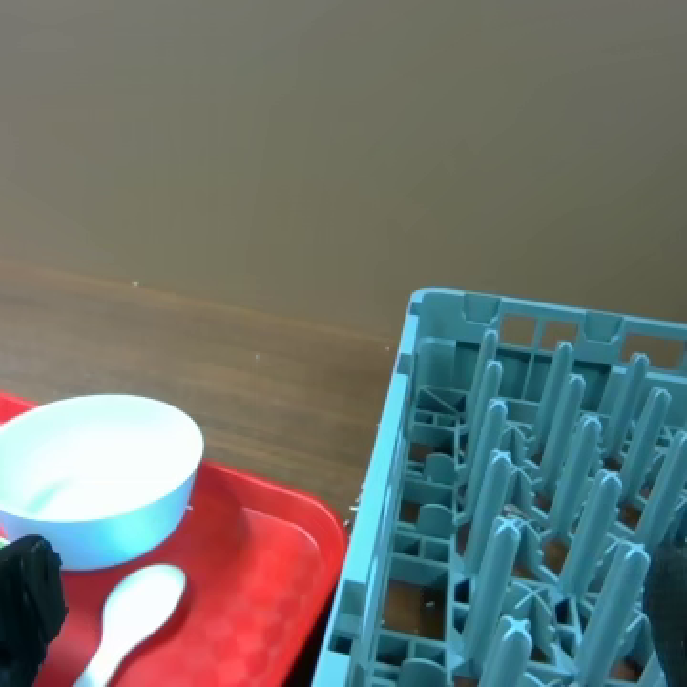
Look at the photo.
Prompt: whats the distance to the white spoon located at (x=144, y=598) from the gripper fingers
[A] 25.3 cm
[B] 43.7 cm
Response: [A]

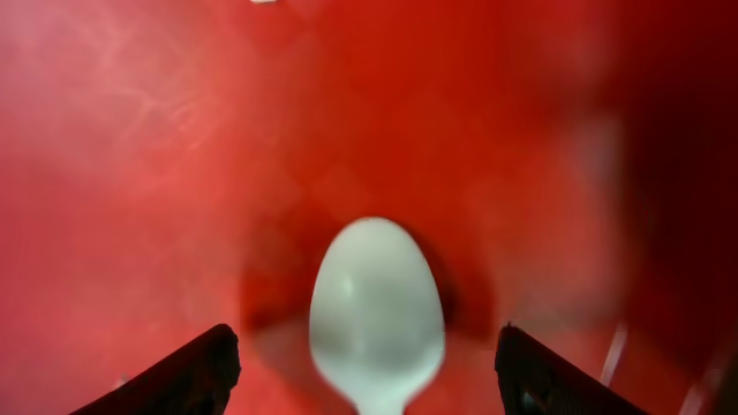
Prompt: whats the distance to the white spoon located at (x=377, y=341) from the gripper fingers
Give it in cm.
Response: 0.3 cm

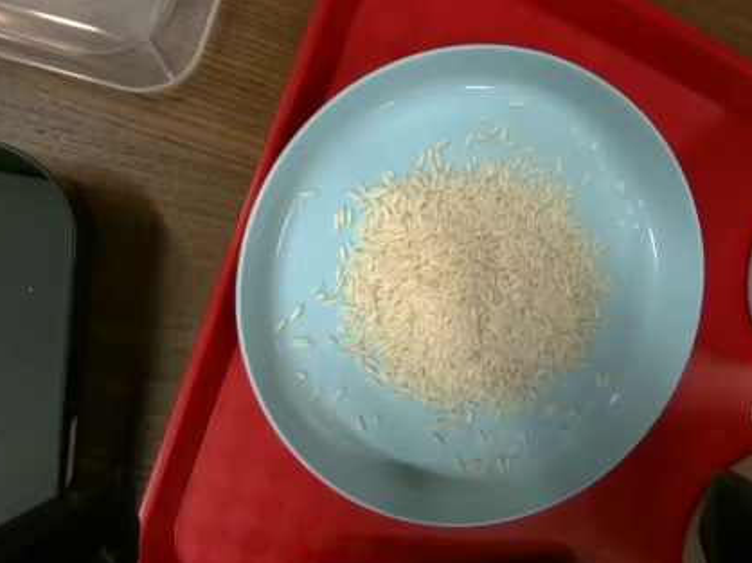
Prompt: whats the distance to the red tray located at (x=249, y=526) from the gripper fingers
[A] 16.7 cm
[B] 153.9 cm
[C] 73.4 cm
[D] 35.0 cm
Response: [A]

